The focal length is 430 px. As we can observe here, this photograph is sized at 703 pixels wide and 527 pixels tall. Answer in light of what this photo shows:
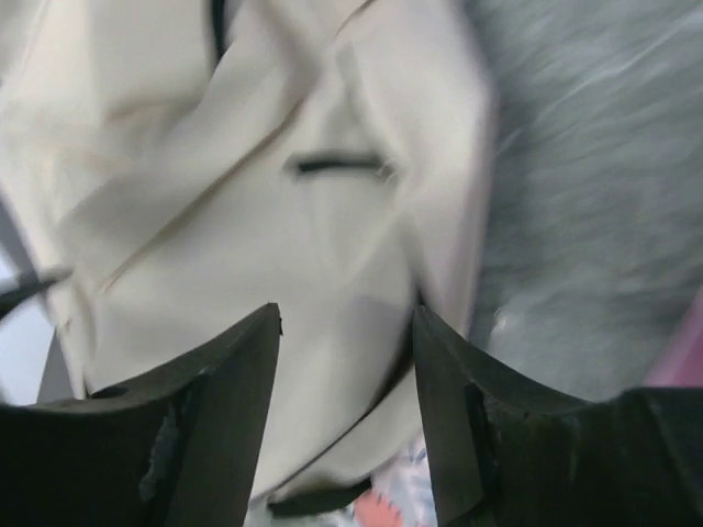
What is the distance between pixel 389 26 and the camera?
184mm

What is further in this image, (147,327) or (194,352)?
(147,327)

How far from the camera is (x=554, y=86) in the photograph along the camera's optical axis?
0.182 metres

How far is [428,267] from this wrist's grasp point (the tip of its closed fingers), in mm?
55

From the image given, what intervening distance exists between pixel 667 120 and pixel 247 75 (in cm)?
18.2

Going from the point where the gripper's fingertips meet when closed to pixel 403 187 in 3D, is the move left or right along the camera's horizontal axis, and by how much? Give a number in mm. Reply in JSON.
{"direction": "right", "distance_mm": 24}

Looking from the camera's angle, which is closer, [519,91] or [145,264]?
[519,91]

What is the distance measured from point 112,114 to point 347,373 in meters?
0.205

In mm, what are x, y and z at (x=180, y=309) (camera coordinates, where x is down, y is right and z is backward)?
(29, -109, -261)

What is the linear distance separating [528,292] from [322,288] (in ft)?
0.320

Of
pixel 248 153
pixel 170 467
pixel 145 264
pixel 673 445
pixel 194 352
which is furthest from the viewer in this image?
pixel 145 264

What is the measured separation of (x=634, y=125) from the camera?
0.557 feet

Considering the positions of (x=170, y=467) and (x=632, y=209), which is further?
(x=632, y=209)

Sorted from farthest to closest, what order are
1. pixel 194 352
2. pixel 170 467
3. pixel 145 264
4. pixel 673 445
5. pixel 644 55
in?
pixel 145 264 > pixel 644 55 > pixel 194 352 > pixel 170 467 > pixel 673 445

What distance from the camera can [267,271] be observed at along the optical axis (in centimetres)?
22.9

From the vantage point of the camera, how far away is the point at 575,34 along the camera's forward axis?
175mm

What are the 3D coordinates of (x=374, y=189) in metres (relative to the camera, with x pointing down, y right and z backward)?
(-0.033, 0.006, -0.197)

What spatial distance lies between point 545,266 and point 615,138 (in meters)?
0.060

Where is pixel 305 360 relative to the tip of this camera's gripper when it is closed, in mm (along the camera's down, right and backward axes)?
(32, -22, -69)

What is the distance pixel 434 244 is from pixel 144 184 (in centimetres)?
16.7

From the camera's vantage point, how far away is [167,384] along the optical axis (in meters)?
0.079

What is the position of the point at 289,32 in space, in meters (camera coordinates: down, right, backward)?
(-0.108, -0.034, -0.202)

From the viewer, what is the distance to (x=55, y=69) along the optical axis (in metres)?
0.267

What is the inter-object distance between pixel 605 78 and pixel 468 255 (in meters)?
0.089

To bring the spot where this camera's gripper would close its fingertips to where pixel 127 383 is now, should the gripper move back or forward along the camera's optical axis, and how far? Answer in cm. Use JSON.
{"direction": "back", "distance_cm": 6.8}

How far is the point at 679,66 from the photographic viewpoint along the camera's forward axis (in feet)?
0.524

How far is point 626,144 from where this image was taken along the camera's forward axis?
17.2 cm
